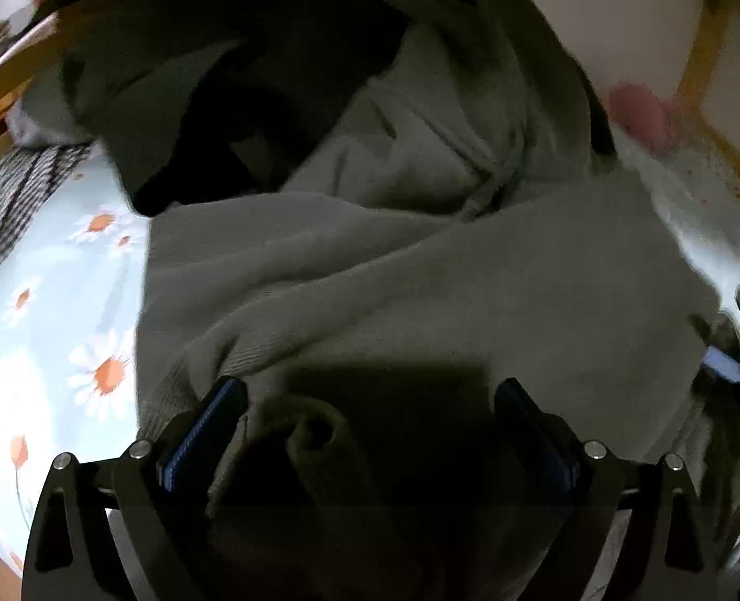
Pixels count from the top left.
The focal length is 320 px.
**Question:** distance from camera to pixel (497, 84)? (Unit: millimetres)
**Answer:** About 182 mm from the camera.

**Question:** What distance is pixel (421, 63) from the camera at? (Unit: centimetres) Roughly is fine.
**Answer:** Approximately 17 cm.

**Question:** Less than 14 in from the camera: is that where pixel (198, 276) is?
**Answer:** yes

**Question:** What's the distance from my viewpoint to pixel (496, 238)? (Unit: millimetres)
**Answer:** Approximately 140 mm.

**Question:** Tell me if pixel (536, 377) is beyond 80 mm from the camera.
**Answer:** yes

